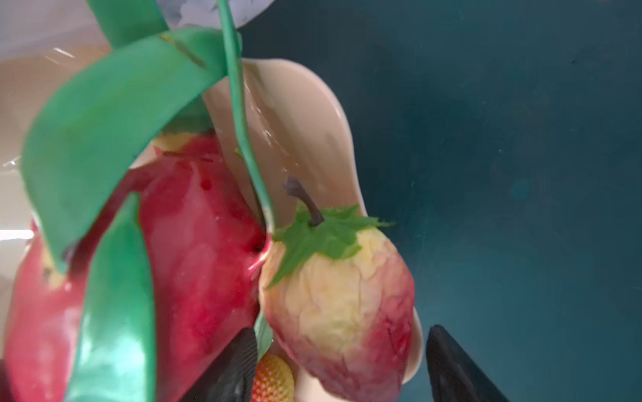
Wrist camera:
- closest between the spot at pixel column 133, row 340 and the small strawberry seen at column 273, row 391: spot at pixel column 133, row 340
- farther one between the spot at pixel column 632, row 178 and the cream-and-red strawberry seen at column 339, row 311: spot at pixel column 632, row 178
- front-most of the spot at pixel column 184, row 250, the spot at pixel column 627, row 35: spot at pixel column 184, row 250
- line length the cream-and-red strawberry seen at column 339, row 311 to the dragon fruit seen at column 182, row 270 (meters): 0.05
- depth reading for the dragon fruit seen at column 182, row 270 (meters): 0.09
